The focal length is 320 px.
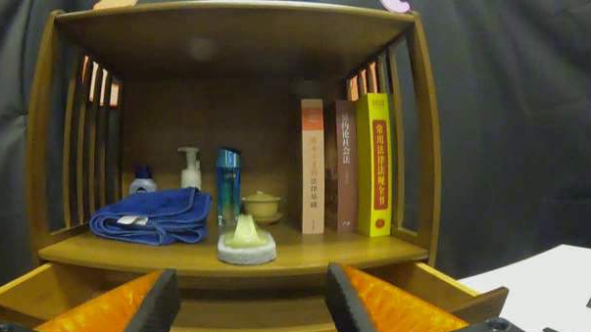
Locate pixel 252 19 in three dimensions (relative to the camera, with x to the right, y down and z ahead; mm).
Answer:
(-65, -278, 475)

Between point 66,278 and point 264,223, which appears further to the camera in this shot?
point 264,223

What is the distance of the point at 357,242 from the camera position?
1.822 feet

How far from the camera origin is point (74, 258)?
1.222ft

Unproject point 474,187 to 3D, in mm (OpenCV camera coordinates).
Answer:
(825, 124, 1303)

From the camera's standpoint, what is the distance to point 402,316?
3.99 inches

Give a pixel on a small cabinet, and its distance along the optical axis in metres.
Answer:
(230, 173), 0.735 metres

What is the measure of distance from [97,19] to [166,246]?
1.518ft

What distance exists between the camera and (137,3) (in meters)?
1.04

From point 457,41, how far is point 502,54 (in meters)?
0.27

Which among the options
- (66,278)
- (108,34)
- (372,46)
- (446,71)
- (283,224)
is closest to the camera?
(66,278)

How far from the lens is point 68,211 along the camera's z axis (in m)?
0.47

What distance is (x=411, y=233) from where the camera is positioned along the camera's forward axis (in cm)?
52.6

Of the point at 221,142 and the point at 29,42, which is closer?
the point at 221,142

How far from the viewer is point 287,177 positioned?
831 mm

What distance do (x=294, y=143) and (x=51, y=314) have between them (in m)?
0.70

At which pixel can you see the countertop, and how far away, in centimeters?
[299,257], 47.2 centimeters

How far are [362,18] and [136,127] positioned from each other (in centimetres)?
62.4

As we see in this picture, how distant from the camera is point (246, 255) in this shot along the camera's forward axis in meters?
0.43
